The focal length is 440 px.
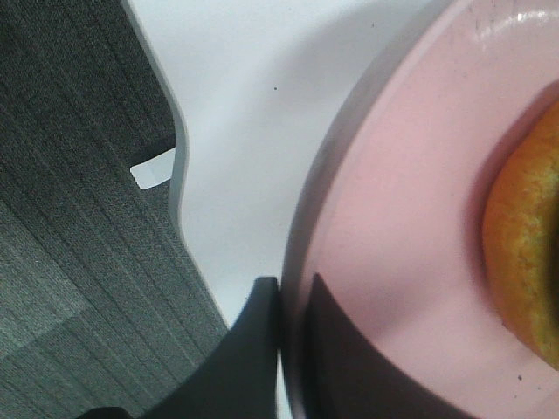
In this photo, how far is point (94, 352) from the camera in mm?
1175

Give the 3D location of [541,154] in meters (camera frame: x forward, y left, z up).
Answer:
(0.128, -0.076, 0.012)

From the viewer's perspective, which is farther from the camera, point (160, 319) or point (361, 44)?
point (160, 319)

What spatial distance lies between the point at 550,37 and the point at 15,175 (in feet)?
3.34

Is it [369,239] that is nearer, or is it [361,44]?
[369,239]

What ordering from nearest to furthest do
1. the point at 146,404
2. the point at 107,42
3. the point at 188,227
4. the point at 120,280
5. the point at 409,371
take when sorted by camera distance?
the point at 409,371
the point at 188,227
the point at 107,42
the point at 120,280
the point at 146,404

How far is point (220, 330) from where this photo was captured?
135.6 cm

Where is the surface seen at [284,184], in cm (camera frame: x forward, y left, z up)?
(22.5, -0.2, 0.5)

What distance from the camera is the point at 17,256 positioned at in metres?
0.99

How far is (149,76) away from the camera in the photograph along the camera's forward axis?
3.154 feet

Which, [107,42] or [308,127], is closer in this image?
[308,127]

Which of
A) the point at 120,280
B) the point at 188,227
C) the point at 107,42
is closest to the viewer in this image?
the point at 188,227

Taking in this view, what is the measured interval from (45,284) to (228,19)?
3.446 feet

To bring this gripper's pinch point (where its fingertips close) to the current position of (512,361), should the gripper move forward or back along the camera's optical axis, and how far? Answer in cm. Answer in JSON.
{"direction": "forward", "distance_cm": 3.2}

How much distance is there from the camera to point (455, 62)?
0.372ft

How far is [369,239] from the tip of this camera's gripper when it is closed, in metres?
0.03

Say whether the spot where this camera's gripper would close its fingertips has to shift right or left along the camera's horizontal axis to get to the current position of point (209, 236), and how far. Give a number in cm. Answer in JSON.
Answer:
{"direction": "left", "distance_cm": 3.5}

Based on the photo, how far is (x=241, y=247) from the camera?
0.743 ft

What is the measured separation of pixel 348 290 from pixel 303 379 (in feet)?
0.15

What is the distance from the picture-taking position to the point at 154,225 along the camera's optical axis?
1.11 meters

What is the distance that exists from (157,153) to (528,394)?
0.97m

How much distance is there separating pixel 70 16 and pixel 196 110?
821 millimetres

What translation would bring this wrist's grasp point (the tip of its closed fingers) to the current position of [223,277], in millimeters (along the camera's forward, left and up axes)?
(107, 30, -12)

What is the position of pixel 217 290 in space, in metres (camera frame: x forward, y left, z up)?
(0.230, 0.032, -0.051)

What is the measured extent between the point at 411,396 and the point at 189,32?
155 millimetres

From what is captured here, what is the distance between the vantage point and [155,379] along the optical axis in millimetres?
1311

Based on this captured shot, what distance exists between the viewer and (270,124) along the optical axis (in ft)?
0.68
